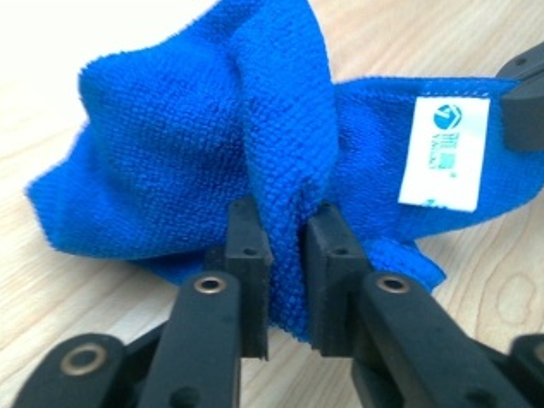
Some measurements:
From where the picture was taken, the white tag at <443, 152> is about 12 cm away.
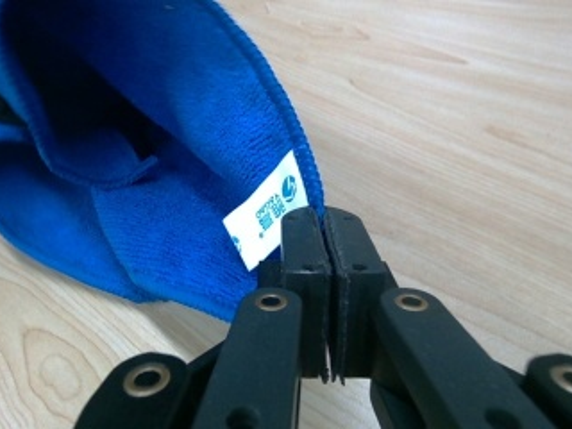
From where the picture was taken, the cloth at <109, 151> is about 20 cm away.
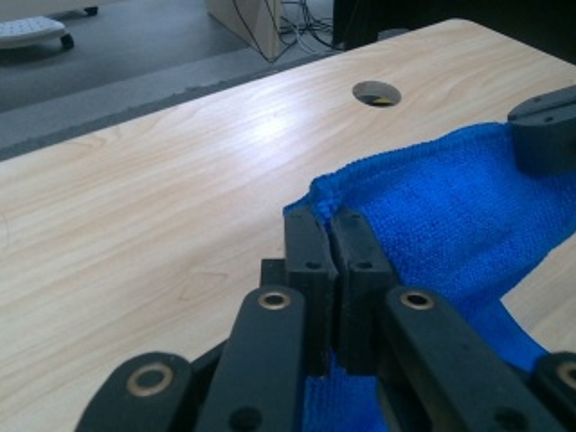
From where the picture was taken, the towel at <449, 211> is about 12 cm away.
